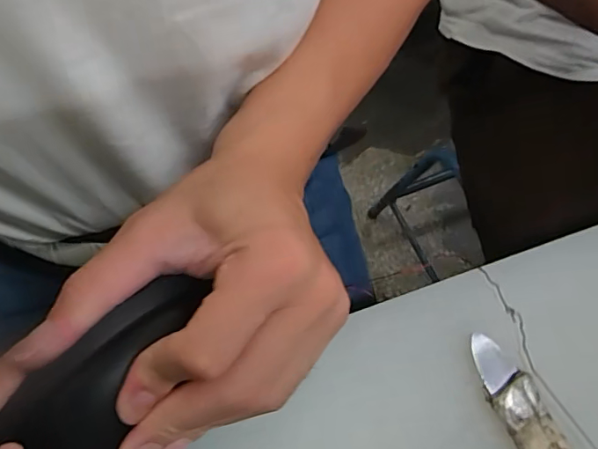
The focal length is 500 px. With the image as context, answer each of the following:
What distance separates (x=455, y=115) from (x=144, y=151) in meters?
0.455

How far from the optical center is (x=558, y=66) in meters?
0.516

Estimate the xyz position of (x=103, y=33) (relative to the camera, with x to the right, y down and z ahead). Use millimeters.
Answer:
(-80, -76, 211)

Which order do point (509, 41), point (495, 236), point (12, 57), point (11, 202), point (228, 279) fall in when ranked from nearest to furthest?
point (228, 279) → point (12, 57) → point (11, 202) → point (509, 41) → point (495, 236)

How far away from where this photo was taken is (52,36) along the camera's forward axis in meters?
0.202

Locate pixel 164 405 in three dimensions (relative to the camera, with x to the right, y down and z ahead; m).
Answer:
(-0.054, 0.073, 0.188)

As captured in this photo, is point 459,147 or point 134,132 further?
point 459,147

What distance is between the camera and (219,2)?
217 mm

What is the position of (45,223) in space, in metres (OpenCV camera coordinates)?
(-0.160, 0.001, 0.309)

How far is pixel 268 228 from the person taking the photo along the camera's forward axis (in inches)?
7.63

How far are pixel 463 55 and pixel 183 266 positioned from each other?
0.500 m

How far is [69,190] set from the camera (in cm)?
28.8

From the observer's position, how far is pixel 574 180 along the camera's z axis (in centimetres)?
56.0

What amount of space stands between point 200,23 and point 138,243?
97 mm

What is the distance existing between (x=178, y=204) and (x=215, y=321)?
6.2 cm

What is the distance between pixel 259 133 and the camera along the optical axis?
264 millimetres

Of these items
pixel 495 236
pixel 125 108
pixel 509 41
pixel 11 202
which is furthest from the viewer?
pixel 495 236

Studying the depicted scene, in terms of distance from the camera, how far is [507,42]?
528mm

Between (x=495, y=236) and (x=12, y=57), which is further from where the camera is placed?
(x=495, y=236)

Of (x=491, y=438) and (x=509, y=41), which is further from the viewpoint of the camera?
(x=509, y=41)

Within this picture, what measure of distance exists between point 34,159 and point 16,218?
0.057 meters

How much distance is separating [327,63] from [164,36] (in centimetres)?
11.5

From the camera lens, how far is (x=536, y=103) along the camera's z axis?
0.560m
